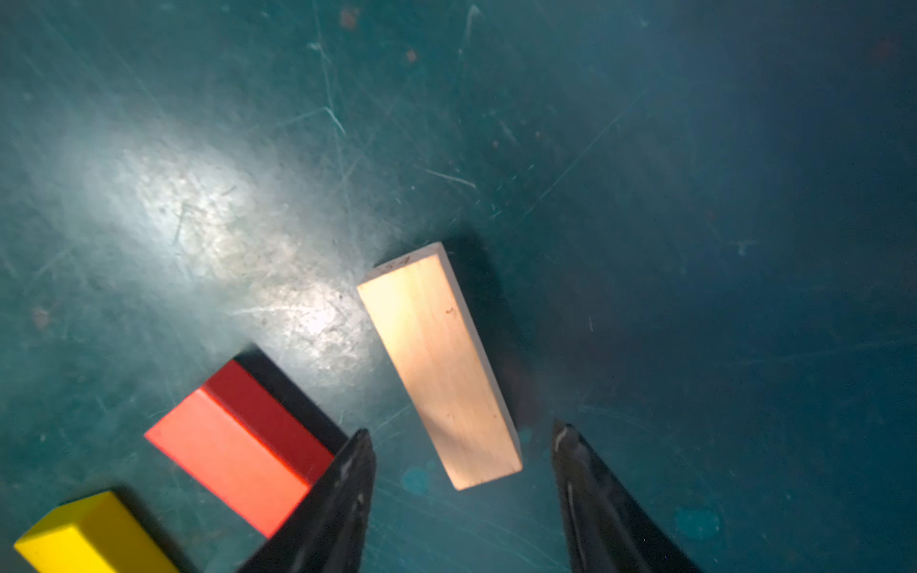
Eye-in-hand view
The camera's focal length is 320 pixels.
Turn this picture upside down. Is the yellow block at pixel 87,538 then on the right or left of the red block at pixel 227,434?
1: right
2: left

1

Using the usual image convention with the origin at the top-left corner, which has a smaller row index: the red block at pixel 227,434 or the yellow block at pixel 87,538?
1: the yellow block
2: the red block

2

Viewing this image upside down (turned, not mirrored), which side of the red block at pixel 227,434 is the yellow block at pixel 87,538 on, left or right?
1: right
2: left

1

